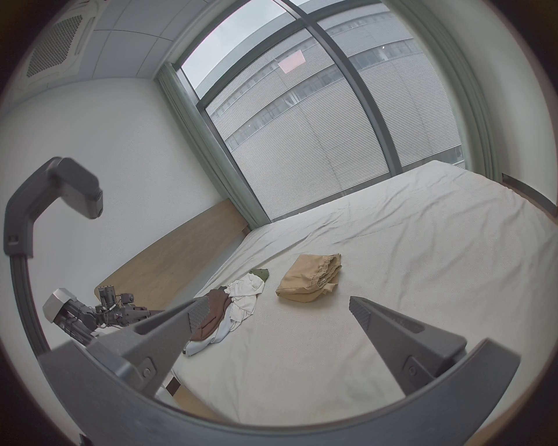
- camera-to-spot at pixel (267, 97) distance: 117 cm
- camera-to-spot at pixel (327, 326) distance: 37 cm
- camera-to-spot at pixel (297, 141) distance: 130 cm
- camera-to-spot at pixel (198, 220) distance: 127 cm
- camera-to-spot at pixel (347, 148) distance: 118 cm
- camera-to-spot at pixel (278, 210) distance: 167 cm
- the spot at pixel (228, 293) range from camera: 74 cm
